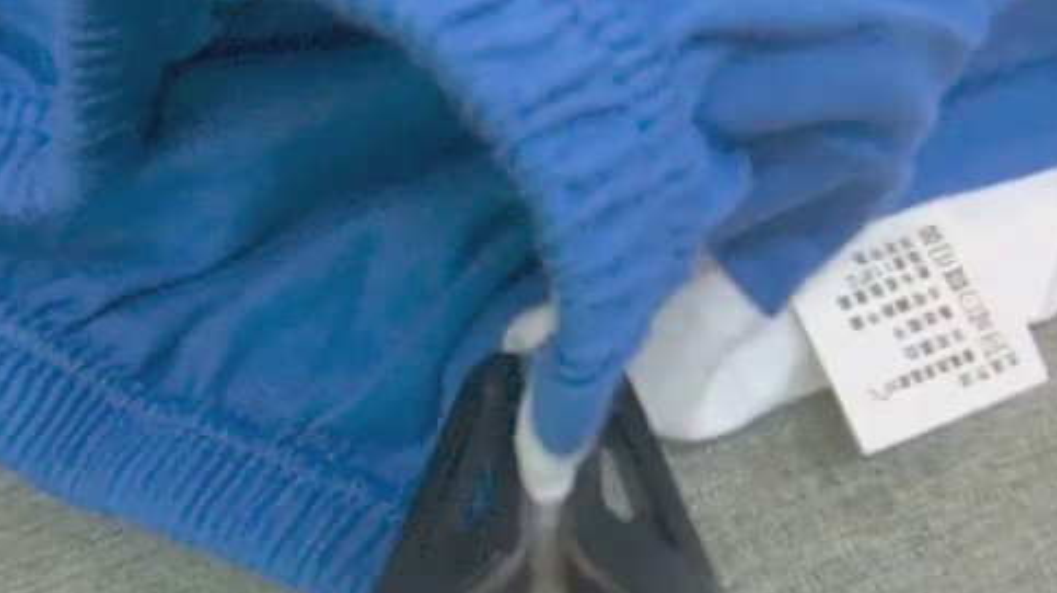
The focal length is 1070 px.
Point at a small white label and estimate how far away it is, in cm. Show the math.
Pixel: (931, 355)
Edges: (824, 367), (983, 293)
Apparent size = √((983 - 824)² + (367 - 293)²) = 175 px
Real size ≈ 2.3 cm
Depth = focal length × real size / apparent size = 1070 × 2.3 / 175 = 14.1 cm
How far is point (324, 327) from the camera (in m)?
0.130
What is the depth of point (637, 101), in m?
0.090
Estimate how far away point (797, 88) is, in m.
0.102
